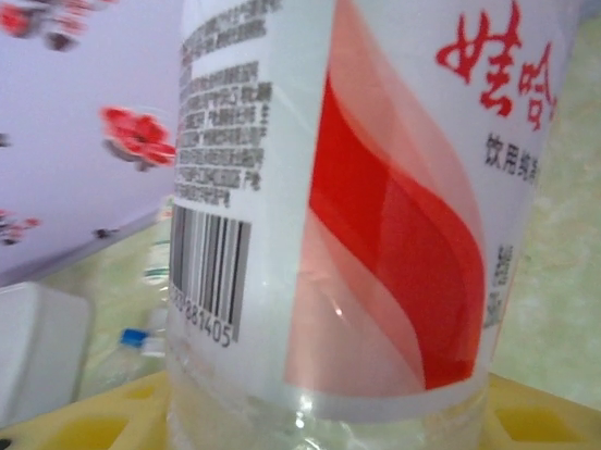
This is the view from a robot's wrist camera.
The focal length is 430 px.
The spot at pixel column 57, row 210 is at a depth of 64 cm.
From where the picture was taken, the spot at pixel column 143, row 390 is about 8 cm away.
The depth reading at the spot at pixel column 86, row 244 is 72 cm.
